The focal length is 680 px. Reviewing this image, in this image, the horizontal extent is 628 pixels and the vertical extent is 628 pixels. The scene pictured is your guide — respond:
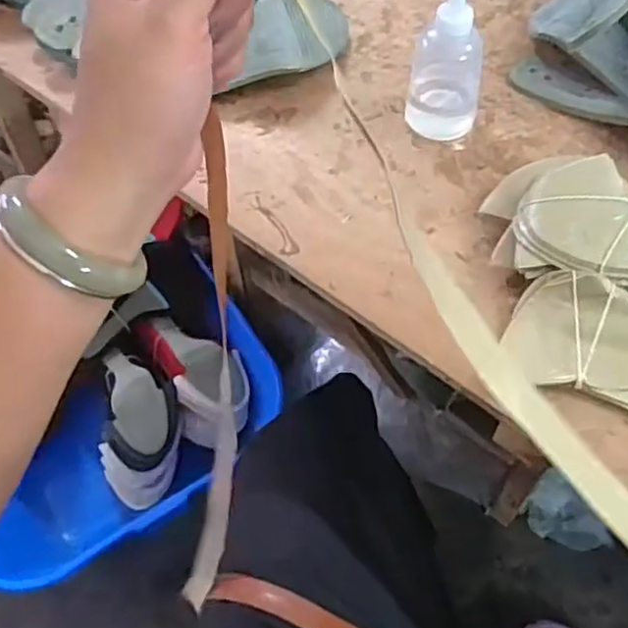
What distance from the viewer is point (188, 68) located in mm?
263

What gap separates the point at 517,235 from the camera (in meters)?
0.513

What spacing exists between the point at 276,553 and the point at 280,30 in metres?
0.469

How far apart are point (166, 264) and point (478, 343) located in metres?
0.932

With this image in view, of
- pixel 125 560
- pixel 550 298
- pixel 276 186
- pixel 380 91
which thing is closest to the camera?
pixel 550 298

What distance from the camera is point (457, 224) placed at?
0.559 meters

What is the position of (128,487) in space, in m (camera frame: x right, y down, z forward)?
(-0.295, 0.273, 1.103)

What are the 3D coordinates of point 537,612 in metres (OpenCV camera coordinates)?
(0.348, 0.463, 1.079)

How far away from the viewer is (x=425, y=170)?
0.594 meters

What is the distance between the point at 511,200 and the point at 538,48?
0.247 metres

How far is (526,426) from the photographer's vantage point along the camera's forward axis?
0.325 meters

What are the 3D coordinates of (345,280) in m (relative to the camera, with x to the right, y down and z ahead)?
(0.025, -0.027, 0.534)

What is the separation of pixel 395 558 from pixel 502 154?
37.5 cm

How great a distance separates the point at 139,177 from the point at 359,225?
309 millimetres

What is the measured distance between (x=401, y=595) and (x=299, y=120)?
43.2 centimetres

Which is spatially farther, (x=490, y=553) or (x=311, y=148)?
(x=490, y=553)

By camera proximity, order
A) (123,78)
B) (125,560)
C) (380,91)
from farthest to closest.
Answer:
(125,560) > (380,91) > (123,78)

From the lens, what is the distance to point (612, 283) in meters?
0.478

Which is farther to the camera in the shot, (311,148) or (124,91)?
(311,148)

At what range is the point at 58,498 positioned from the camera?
45.86 inches

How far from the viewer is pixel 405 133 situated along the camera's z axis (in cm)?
62.0

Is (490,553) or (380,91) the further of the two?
(490,553)

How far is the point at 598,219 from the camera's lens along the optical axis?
505mm
